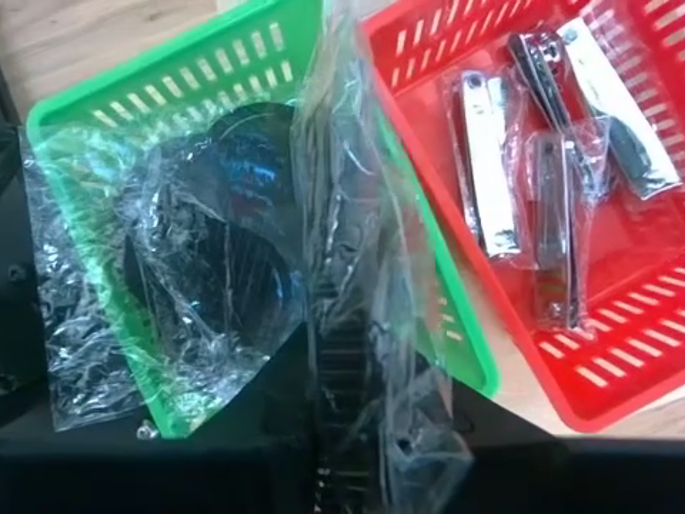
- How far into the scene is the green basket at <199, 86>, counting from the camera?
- 0.161 m
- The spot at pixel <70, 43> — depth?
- 0.202 m
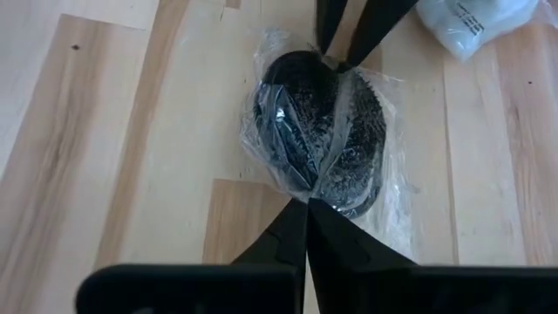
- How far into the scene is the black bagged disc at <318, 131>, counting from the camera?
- 0.134 m
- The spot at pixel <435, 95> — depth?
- 0.175 m
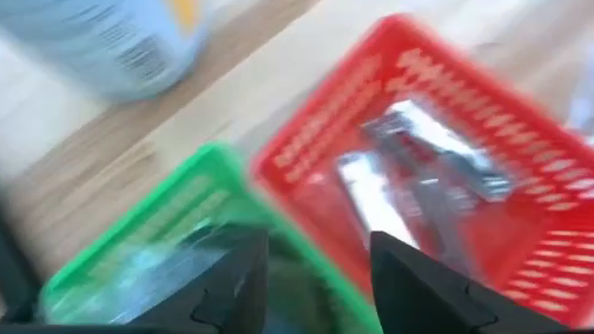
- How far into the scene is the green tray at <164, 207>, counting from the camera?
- 0.188 m
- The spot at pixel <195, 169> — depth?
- 0.187 m
